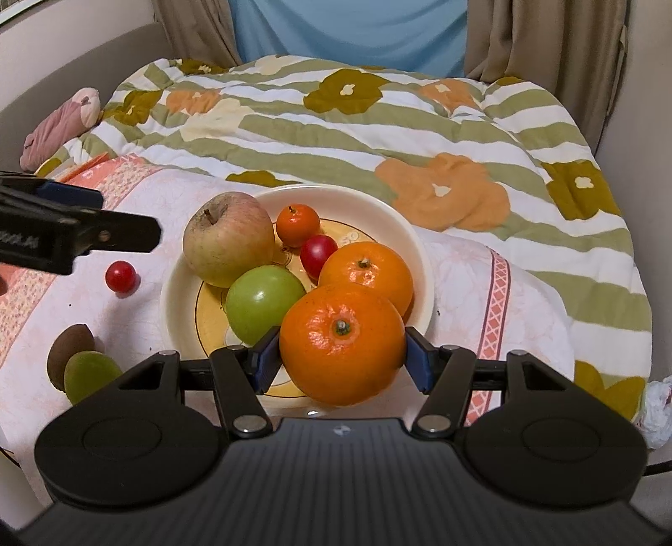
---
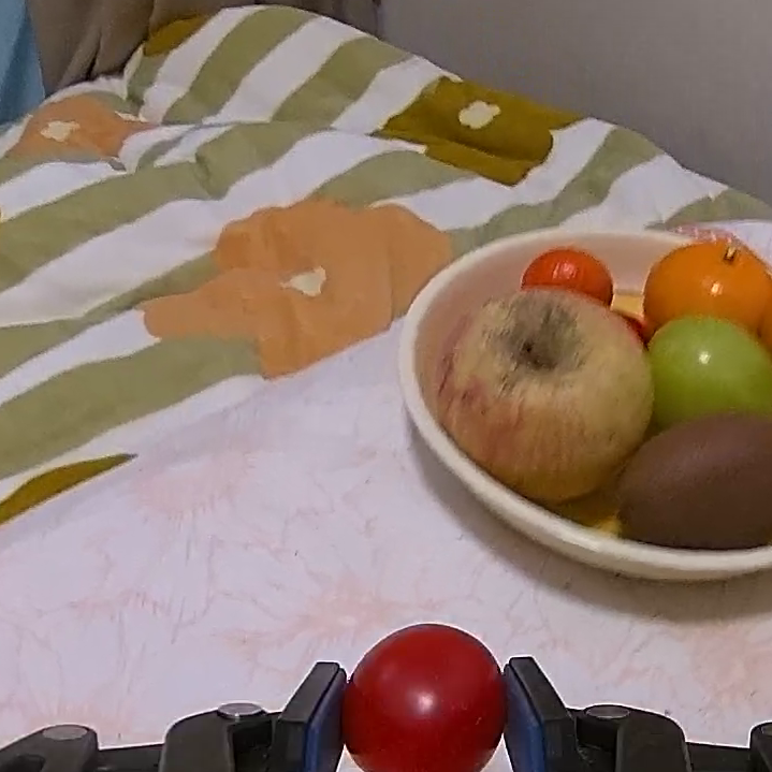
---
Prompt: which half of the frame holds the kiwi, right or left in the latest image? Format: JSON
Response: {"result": "right"}

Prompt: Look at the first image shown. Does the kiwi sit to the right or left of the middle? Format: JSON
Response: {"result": "left"}

